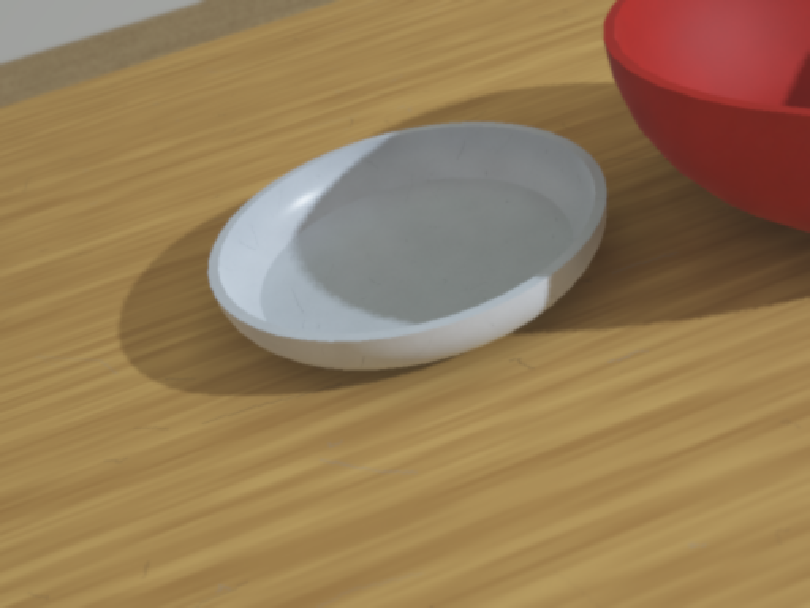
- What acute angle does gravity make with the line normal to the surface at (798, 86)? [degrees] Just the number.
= 37
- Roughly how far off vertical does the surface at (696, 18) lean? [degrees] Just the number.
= 21
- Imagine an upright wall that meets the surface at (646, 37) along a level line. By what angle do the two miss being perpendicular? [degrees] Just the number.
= 71
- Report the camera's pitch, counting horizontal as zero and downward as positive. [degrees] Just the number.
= 35
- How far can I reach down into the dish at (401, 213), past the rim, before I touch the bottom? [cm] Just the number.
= 1.6
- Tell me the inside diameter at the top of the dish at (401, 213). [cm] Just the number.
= 11.3
